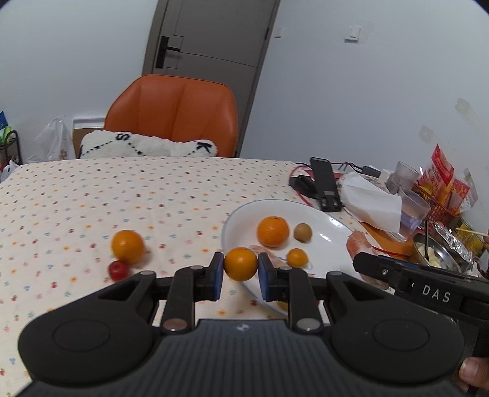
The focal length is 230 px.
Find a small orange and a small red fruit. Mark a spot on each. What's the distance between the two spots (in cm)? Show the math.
Small orange: pixel (272, 231), depth ≈ 27.9 cm
Small red fruit: pixel (118, 269), depth ≈ 19.2 cm
Gap across the image ≈ 16.1 cm
Depth gap = 27.9 − 19.2 = 8.7 cm
Straight-line distance = √(gap across the image² + depth gap²) = √(16.1² + 8.7²) = 18.3 cm
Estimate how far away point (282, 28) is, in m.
1.27
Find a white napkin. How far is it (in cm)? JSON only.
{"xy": [376, 207], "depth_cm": 39.6}
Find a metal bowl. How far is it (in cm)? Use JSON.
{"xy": [418, 237], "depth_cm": 35.5}
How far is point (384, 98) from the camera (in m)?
0.75
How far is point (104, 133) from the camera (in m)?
0.62
